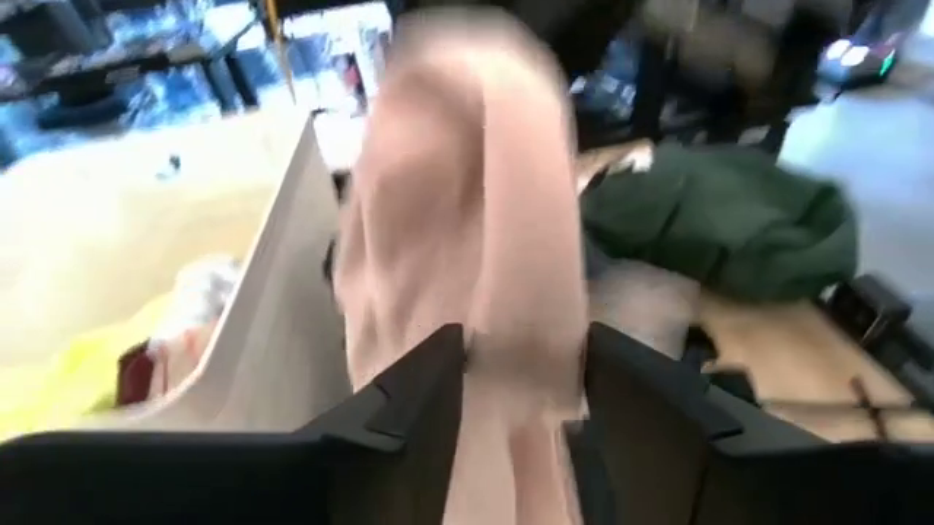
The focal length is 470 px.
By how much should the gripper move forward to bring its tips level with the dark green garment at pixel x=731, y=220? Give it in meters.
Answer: 0.313 metres
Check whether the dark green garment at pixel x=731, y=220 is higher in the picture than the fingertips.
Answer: yes
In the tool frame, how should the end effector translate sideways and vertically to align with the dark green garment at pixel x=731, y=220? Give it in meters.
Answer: right 0.222 metres and down 0.048 metres
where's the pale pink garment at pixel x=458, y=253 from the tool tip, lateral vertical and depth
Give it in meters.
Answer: left 0.013 metres, up 0.016 metres and forward 0.023 metres
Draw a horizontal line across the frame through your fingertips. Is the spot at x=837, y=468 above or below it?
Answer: below
